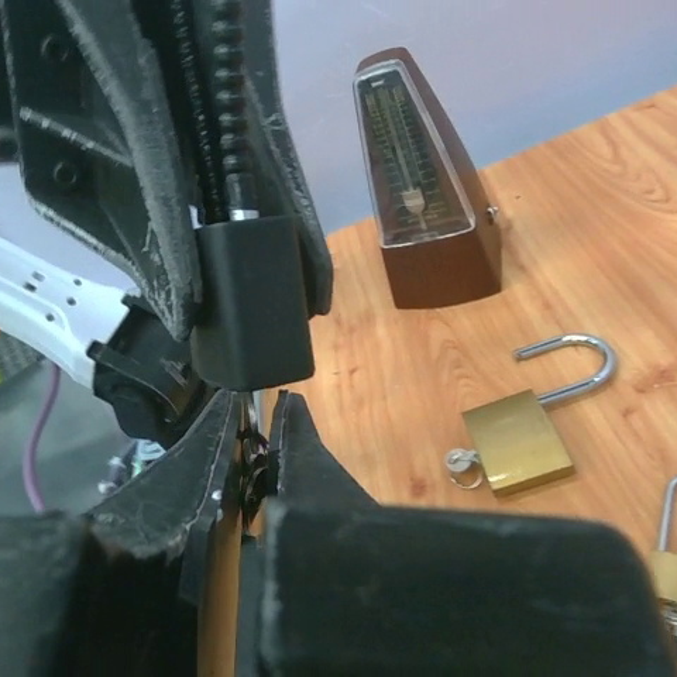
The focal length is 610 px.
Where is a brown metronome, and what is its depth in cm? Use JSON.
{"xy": [437, 215], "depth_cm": 47.6}
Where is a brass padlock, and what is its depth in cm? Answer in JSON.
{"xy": [521, 454], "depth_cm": 38.0}
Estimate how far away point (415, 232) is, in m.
0.490
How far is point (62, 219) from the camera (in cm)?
15.2
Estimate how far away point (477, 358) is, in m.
0.467
